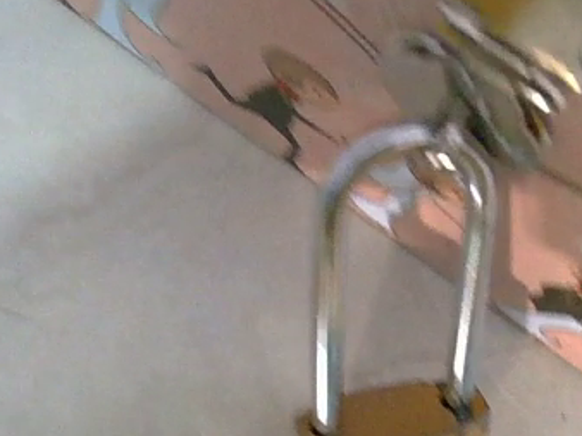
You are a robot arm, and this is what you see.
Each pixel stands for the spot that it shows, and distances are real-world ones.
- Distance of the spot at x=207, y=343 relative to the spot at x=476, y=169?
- 6.1 cm.
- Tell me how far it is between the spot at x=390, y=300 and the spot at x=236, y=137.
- 4.4 cm.
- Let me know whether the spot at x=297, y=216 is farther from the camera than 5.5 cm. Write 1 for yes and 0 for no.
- 1
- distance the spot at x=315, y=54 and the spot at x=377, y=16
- 1.6 cm.
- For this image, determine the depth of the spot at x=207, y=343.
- 12.3 cm.
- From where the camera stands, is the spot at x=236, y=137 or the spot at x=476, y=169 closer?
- The spot at x=476, y=169.
